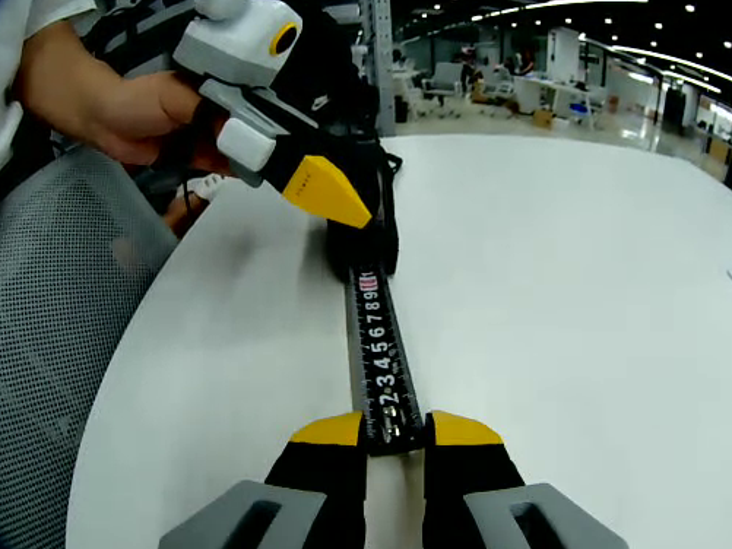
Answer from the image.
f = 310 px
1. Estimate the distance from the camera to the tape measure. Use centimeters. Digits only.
14
